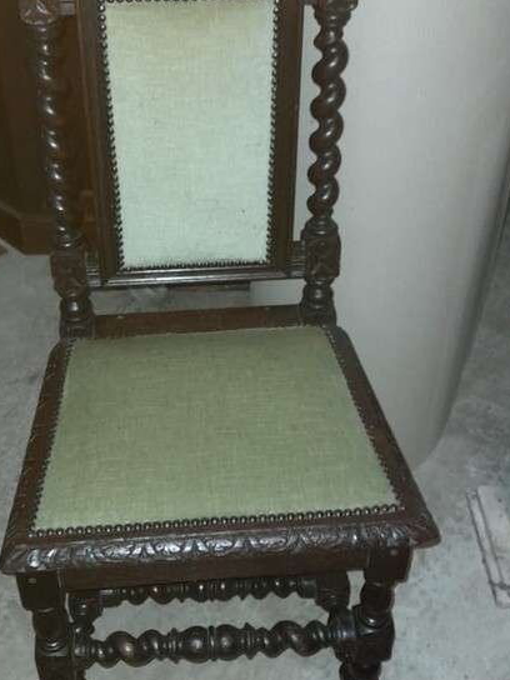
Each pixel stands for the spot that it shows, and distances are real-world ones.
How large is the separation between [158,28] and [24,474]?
665 millimetres

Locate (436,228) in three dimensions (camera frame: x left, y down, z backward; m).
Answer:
(-0.33, -0.20, -1.59)

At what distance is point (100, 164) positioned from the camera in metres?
1.32

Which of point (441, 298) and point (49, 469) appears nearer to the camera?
point (49, 469)

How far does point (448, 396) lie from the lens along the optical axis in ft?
6.61

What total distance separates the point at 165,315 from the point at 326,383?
1.10ft

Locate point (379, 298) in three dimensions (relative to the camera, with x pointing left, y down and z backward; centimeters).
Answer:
(-24, -8, -167)

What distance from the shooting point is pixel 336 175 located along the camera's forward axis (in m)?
1.54

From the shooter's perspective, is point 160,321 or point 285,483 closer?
point 285,483

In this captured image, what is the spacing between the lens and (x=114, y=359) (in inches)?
55.6

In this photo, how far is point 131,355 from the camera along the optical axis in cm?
142

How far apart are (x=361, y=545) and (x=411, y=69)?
74 cm

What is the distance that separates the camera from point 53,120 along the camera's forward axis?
128 cm

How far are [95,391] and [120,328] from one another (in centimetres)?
19

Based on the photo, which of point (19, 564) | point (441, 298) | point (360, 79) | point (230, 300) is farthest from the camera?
point (230, 300)

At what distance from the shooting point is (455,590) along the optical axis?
1.82m

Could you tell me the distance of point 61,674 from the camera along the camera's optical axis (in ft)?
4.53

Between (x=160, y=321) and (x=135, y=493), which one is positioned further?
(x=160, y=321)

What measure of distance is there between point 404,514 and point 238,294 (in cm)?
140

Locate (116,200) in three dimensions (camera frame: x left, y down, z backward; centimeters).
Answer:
(22, -22, -136)

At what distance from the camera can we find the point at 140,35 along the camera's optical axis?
4.03 feet

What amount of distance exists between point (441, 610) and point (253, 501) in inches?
29.8

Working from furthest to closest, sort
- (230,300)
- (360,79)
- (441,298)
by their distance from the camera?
(230,300) > (441,298) > (360,79)
